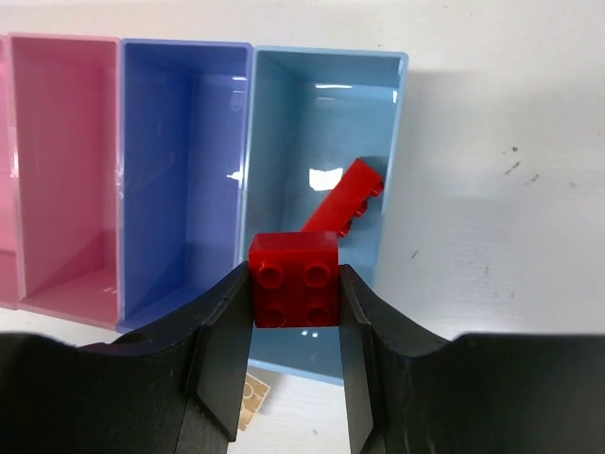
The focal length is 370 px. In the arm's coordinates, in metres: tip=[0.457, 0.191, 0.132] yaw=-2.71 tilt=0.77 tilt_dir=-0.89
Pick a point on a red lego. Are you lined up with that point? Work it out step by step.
Red lego: pixel (293, 264)
Going straight down, the gripper lands at: (296, 272)
Offset right in the image ≈ 0.005 m
Offset up in the image ≈ 0.008 m
Image right, in the arm's axes = (cos(yaw), sin(yaw)) = (cos(-2.71), sin(-2.71)) = (-0.908, -0.418)
Image up, in the arm's axes = (-sin(yaw), cos(yaw)) = (0.418, -0.908)
Move = offset right × image right + offset up × image up = 0.005 × (-0.908, -0.418) + 0.008 × (0.418, -0.908) = (-0.001, -0.009) m
Goal = tip + move = (0.457, 0.191) + (-0.001, -0.009) = (0.456, 0.182) m
Length of the move = √((-0.001)² + (-0.009)²) = 0.009 m
Lined up (within 0.02 m)? 0.009 < 0.02, so yes
